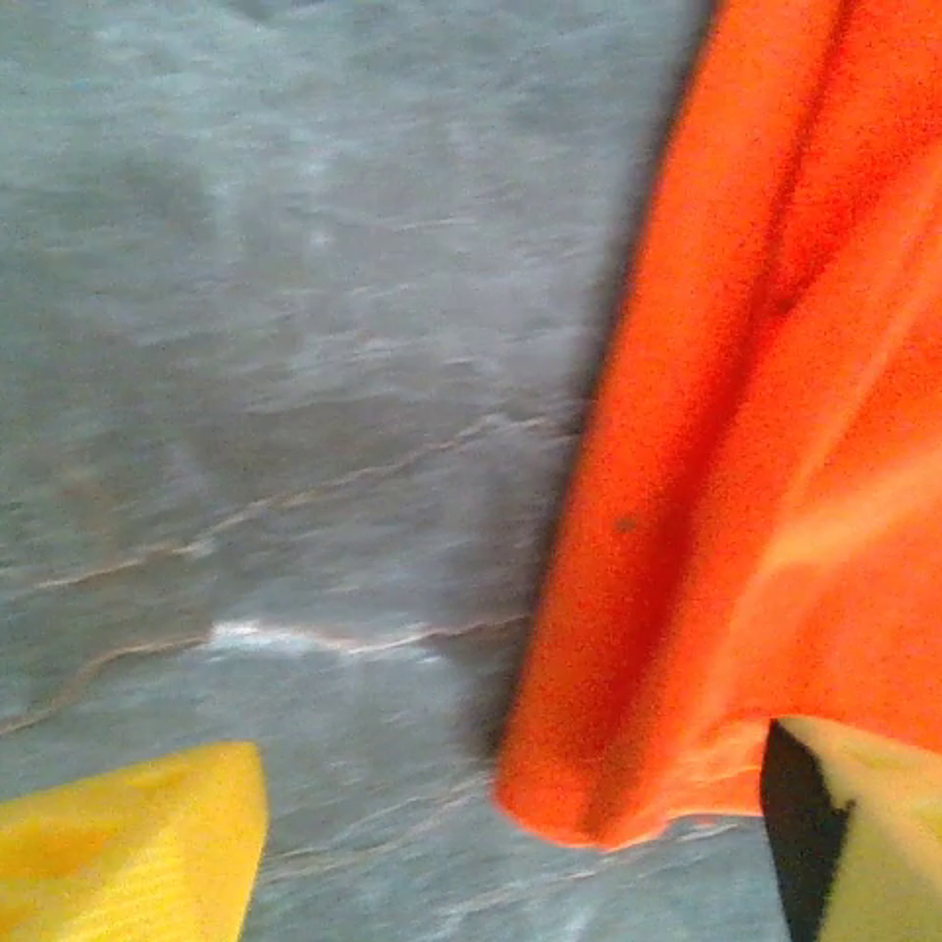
How far must the jaws travel forward to reach the level of the orange cloth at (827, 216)?
=> 2.9 in
How far left or right should I steer the arm to line up with the orange cloth?
=> 2.2 in to the right
For the tool to point directly at the orange cloth, does it move up or down in the camera picture?
=> Up
